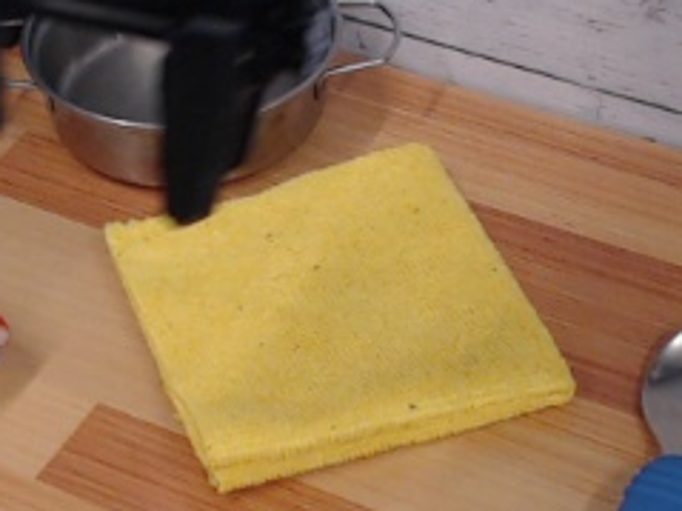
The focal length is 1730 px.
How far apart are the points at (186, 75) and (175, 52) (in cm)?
0.5
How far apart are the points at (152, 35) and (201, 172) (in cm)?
2.8
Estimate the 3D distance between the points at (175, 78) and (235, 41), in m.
0.015
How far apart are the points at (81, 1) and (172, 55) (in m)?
0.024
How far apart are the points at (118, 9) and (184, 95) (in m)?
0.022
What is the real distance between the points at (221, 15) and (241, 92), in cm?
1.7
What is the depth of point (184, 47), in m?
0.323
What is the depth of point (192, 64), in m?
0.325
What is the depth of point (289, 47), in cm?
32.7
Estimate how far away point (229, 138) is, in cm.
33.6
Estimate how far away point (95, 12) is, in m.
0.335
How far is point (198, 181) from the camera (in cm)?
34.4
